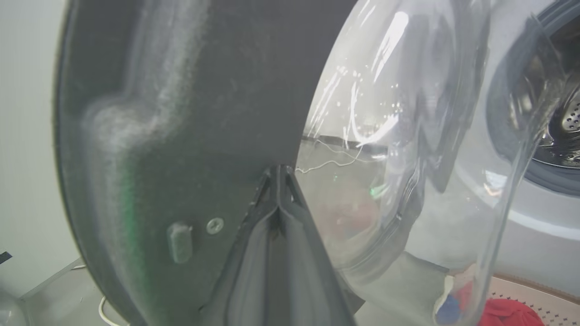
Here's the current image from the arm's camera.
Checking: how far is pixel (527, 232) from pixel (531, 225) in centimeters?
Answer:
approx 1.5 cm
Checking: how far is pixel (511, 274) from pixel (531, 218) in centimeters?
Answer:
About 14.8 cm.
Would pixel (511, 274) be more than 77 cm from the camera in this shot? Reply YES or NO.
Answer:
NO
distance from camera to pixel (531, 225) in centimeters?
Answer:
It's roughly 38.8 cm from the lens.
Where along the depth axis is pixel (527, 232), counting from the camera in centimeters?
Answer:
39.3 cm or so.
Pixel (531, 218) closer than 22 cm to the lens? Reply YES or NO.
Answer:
NO
